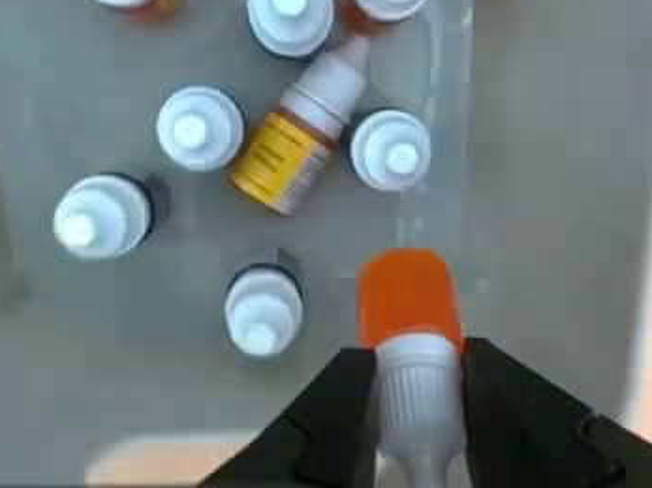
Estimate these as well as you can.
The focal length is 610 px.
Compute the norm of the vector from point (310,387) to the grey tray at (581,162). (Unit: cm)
6.8 cm
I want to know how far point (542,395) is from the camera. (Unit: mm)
79 mm
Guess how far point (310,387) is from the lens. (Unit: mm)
84 mm
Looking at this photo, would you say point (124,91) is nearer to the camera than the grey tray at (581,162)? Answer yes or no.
no
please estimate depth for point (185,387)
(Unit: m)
0.145 m
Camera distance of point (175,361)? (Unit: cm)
15.9 cm
